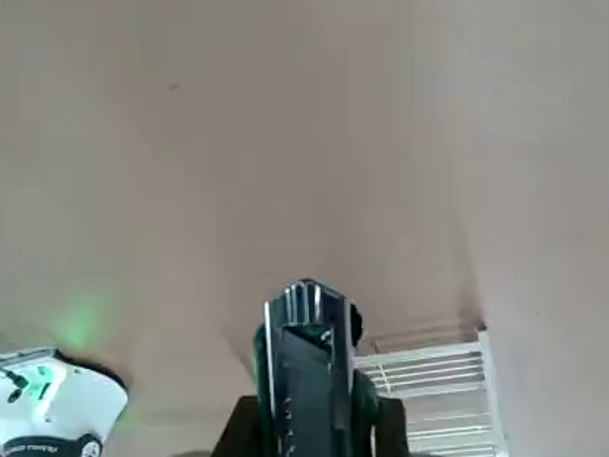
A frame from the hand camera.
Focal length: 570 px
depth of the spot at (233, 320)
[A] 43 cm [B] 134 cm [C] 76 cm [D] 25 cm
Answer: C
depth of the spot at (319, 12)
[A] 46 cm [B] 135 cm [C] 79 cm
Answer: A
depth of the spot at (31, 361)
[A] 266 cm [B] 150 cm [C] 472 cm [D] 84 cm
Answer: D
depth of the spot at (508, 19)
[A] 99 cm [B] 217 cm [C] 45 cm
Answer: C
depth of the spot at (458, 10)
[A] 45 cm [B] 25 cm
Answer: A
